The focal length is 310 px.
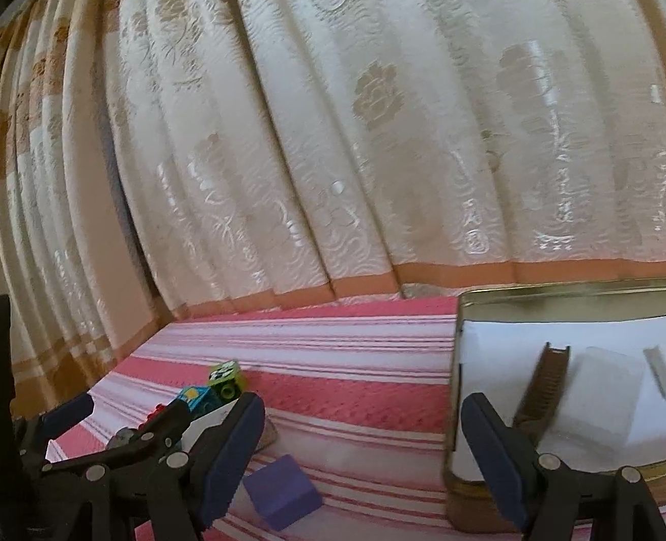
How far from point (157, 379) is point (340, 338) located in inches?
10.55

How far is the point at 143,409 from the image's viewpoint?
0.30m

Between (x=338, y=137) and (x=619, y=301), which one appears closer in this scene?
(x=619, y=301)

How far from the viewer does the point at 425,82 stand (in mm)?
286

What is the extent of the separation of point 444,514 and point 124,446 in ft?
0.55

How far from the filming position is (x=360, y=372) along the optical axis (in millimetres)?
279

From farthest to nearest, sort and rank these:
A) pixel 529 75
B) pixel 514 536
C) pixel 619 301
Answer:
pixel 529 75 → pixel 619 301 → pixel 514 536

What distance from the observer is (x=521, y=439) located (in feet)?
0.22

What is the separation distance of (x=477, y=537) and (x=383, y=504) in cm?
6.1

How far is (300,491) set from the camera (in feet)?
0.48

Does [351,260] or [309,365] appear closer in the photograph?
[309,365]

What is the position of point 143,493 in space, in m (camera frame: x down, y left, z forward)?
(0.054, 0.051, 0.054)

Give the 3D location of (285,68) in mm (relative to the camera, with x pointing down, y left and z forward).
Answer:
(-247, 62, 320)

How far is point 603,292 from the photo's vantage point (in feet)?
0.70

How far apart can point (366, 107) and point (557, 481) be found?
1.328 feet

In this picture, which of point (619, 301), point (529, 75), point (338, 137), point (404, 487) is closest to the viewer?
point (404, 487)

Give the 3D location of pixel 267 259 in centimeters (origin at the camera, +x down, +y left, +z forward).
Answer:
(-1.8, 9.6, 45.2)

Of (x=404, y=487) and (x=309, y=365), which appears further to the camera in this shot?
(x=309, y=365)

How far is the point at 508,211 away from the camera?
327mm

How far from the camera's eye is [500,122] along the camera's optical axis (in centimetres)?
29.3

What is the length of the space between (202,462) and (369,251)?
0.34 meters

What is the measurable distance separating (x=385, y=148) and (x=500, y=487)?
369 mm

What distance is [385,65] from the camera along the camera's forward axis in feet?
0.99
